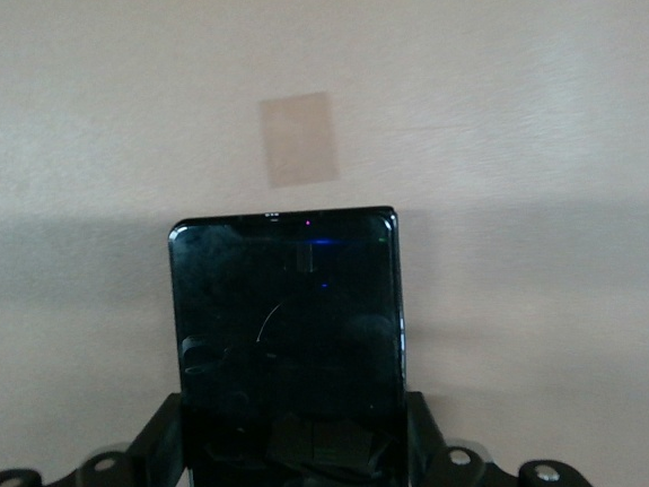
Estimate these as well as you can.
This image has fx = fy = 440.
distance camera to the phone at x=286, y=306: 13.6 cm.
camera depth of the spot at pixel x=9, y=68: 14.2 cm.
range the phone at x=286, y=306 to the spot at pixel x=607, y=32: 13.8 cm.
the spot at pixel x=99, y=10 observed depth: 14.1 cm.
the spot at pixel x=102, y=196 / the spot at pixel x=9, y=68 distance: 5.0 cm.
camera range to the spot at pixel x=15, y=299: 14.9 cm.
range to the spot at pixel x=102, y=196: 14.6 cm.
